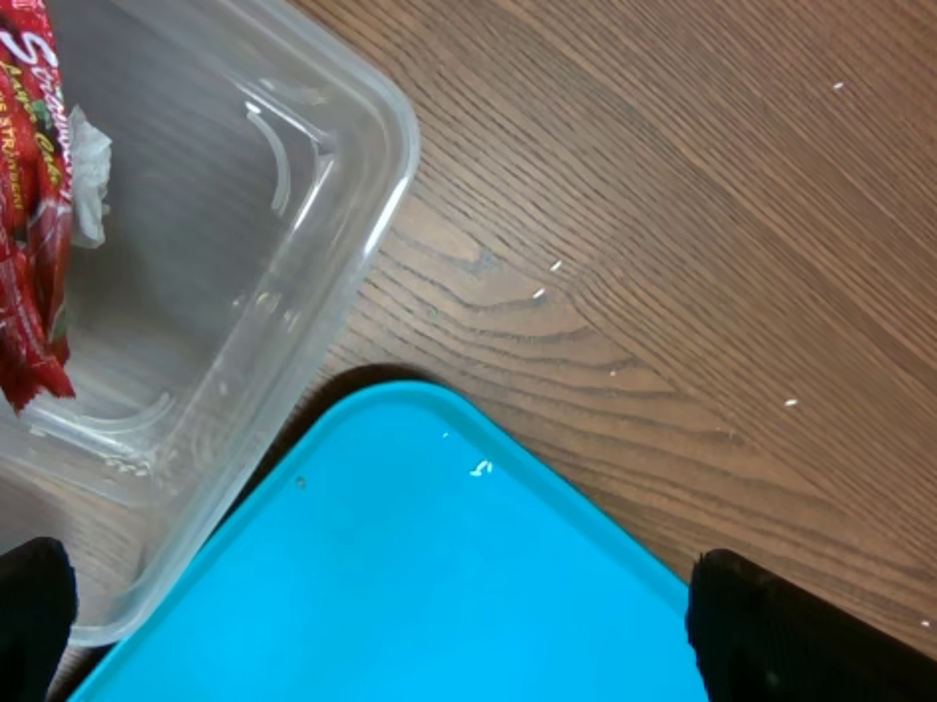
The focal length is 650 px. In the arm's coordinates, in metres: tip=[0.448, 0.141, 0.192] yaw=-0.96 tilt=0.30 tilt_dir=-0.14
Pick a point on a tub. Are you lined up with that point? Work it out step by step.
Tub: at (325, 207)
Going straight down, the gripper lands at: (289, 318)
Error right in the image ≈ 0.016 m
Error up in the image ≈ 0.046 m
Image right, in the arm's axes = (cos(yaw), sin(yaw)) = (cos(-0.96), sin(-0.96)) = (0.574, -0.819)
Image up, in the arm's axes = (-sin(yaw), cos(yaw)) = (0.819, 0.574)
Move = error right * image right + error up * image up = 0.016 * (0.574, -0.819) + 0.046 * (0.819, 0.574) = (0.047, 0.013) m
New position = tip + move = (0.448, 0.141) + (0.047, 0.013) = (0.495, 0.154) m
Distance to move = sqrt(0.047^2 + 0.013^2) = 0.049 m
Lined up (within 0.02 m)? 0.049 >= 0.02, so no
